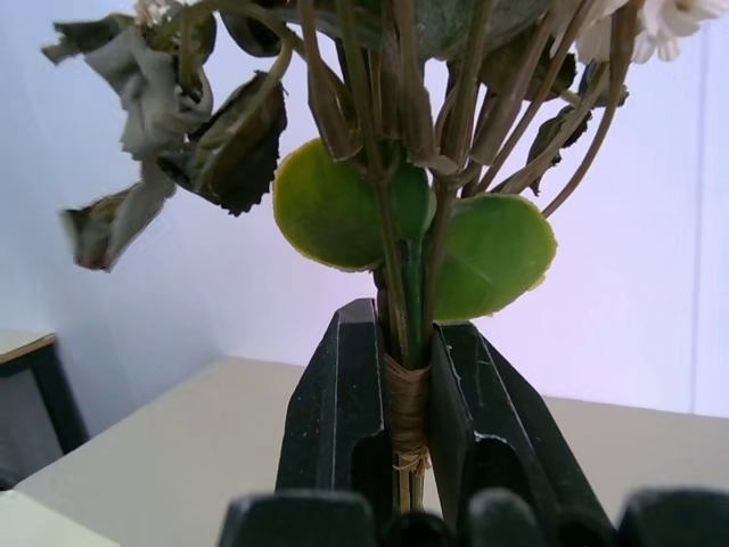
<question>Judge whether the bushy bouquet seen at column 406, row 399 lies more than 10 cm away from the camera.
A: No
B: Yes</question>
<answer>A</answer>
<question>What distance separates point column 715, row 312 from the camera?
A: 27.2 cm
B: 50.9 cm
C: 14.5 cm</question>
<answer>B</answer>
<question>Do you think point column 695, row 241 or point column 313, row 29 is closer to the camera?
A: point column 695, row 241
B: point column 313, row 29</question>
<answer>B</answer>
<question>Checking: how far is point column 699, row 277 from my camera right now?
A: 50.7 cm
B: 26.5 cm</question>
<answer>A</answer>
